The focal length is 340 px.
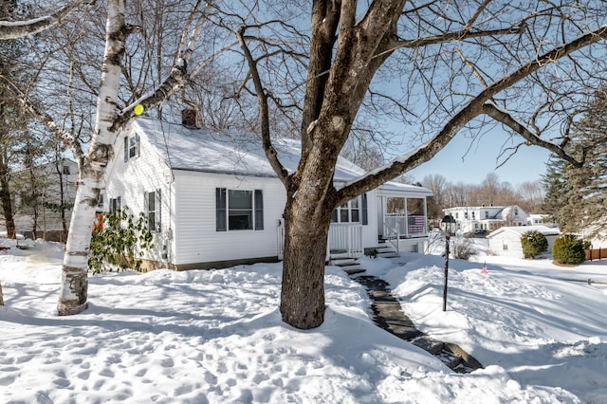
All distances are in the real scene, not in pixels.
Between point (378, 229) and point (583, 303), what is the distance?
27.5ft

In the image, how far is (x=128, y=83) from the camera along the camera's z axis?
15164 mm

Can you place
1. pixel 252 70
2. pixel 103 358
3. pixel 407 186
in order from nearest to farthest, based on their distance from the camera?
pixel 103 358 → pixel 252 70 → pixel 407 186

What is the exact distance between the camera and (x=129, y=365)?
337 cm

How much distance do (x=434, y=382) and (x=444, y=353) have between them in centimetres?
211

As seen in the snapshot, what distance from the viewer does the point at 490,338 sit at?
19.1 ft

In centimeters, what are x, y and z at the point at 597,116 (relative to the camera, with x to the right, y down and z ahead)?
(583, -170, 668)

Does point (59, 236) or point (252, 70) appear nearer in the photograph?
point (252, 70)

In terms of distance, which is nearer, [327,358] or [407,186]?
[327,358]

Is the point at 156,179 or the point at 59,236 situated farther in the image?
the point at 59,236

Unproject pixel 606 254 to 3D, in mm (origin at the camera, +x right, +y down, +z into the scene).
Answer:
(22204, 3857, 24719)

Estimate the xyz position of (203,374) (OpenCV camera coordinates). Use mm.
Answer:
(-980, 1685, 3303)

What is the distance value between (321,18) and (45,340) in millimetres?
5417

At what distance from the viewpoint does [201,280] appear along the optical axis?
8.63 meters

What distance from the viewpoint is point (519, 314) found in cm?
714

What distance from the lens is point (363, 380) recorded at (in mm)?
3492

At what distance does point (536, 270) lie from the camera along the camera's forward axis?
19188 millimetres

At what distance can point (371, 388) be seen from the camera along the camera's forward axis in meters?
3.38

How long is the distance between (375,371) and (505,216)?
5602 cm

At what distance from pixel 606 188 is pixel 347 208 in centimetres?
1866

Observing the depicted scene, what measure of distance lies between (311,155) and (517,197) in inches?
3473

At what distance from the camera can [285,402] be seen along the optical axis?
3.00 metres

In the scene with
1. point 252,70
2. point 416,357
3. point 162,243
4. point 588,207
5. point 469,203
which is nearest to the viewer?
point 416,357
